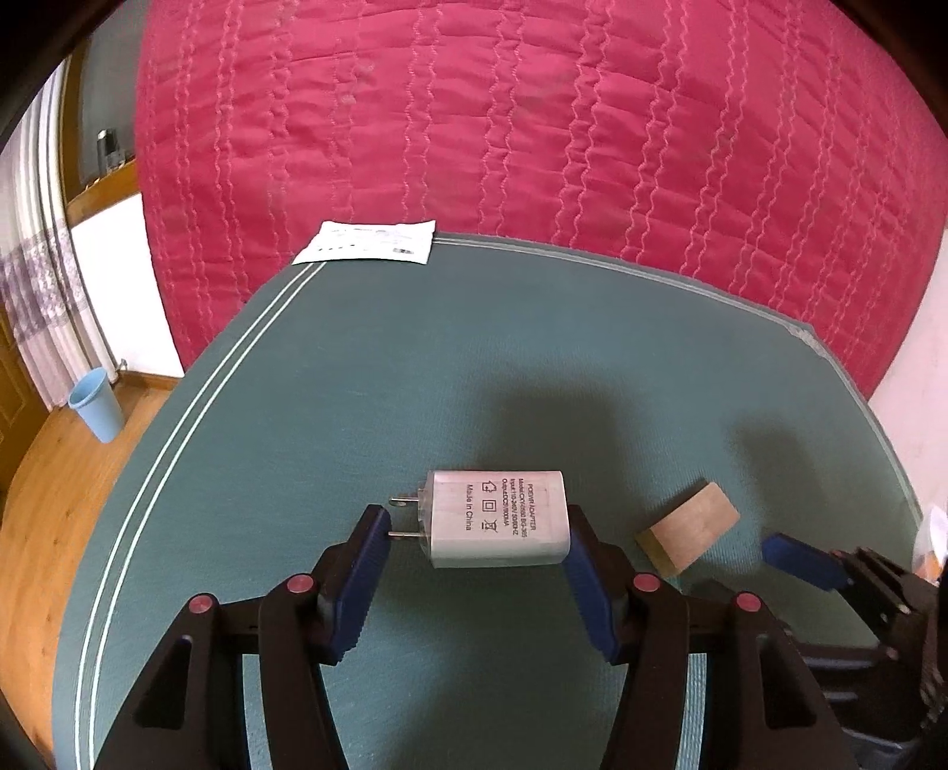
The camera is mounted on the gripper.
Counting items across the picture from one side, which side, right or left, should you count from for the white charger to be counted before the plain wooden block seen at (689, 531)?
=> Left
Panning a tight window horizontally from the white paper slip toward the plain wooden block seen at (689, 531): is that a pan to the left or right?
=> Right
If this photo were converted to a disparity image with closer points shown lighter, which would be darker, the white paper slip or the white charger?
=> The white paper slip
